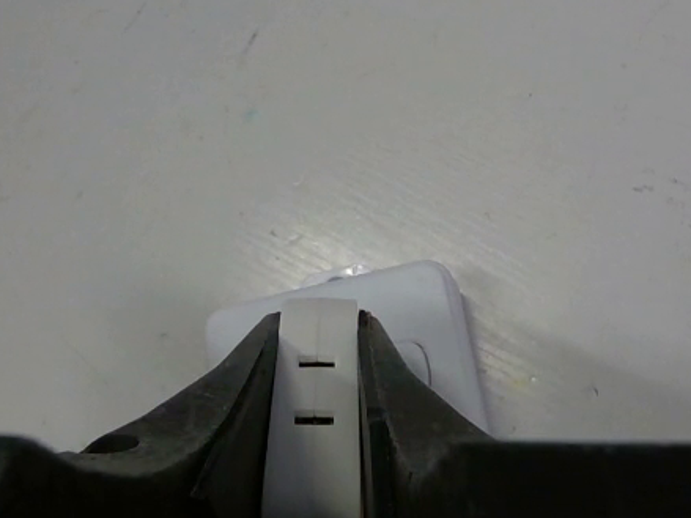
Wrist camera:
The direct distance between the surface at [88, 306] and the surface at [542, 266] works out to 0.17 metres.
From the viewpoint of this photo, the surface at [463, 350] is 0.18 metres away.
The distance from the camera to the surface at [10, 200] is 0.27 metres.
